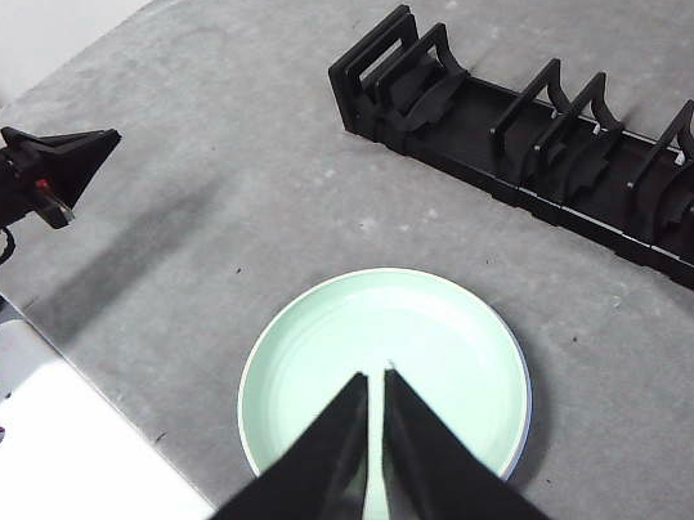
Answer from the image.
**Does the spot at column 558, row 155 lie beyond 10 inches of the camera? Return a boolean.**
True

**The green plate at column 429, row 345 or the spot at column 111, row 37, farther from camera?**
The spot at column 111, row 37 sits farther back.

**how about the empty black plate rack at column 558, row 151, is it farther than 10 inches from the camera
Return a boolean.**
True

